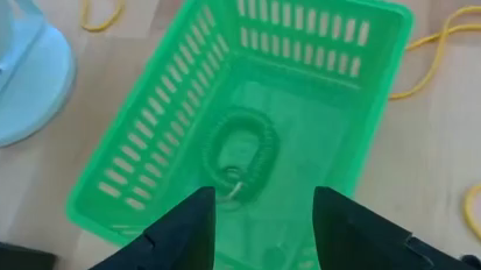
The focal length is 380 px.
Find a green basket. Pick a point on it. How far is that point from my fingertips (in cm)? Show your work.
Where the fingertips would meet: at (263, 204), depth ≈ 11.0 cm
Green basket: at (157, 129), depth ≈ 20.5 cm
Forward = object depth - fingertip depth = 20.5 - 11.0 = 9.5 cm
Right of the fingertips ≈ -4.8 cm
Down from the fingertips ≈ -2.4 cm
Distance = √(forward² + right² + down²) = √(9.5² + (-4.8)² + (-2.4)²) = 10.9 cm
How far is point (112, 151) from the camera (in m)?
0.18
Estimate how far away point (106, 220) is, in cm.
17.6
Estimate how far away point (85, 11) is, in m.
0.30
